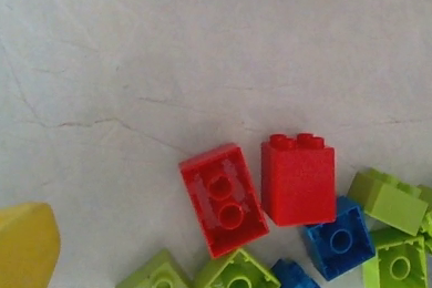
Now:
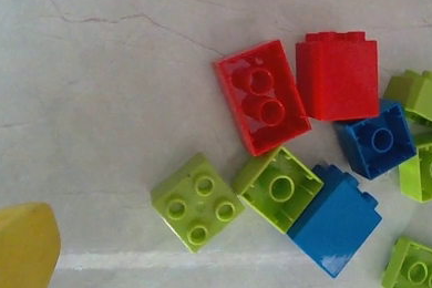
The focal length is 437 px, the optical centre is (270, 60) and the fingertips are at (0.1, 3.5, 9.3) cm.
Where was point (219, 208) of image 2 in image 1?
out of view
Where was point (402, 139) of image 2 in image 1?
[361, 240]
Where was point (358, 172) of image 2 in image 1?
[318, 270]
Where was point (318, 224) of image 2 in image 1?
out of view
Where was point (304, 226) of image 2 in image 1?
out of view
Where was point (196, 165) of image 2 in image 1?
[157, 266]
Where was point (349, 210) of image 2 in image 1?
out of view
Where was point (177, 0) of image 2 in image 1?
[148, 104]
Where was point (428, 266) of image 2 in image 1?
out of view
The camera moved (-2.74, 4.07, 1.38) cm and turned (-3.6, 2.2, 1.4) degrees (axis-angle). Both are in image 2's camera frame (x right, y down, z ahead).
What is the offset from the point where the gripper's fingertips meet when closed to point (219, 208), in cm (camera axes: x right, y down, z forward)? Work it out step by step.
Same point in image 1: out of view, so can't triangulate
Depth ≈ 20.1 cm
Right of the camera = (x − centre x) × depth / focal length = (219 − 270) × 20.1 / 437 = -2.3 cm
Down from the camera = (y − centre y) × depth / focal length = (208 − 60) × 20.1 / 437 = 6.8 cm
Offset = (right, down, depth) − fingertips = (-2.3, 6.8, 20.1) − (0.1, 3.5, 9.3) = (-2.4, 3.3, 10.8) cm
Between the fingers? no
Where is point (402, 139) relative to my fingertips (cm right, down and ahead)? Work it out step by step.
Same point in image 1: (361, 240)
Lens distortion: small
Corrected for the turn = (361, 240) rotated by (3.6, -2.2, -1.4) degrees = (346, 206)
Disparity in y = 206 − 139 = 67 px
Pixels from centre = 206 − 60 = 146 px
Depth = (focal length × move down − pixels from centre × move ahead) / disparity = (437 × 4.07 − 146 × 1.38) / 67 = (1778.59 − 201.48) / 67 = 1577.11 / 67 = 23.5 cm
Right of the camera = (x − centre x) × depth / focal length = (402 − 270) × 23.5 / 437 = 7.1 cm
Down from the camera = (y − centre y) × depth / focal length = (139 − 60) × 23.5 / 437 = 4.2 cm
Offset = (right, down, depth) − fingertips = (7.1, 4.2, 23.5) − (0.1, 3.5, 9.3) = (7.0, 0.7, 14.2) cm
Between the fingers? no
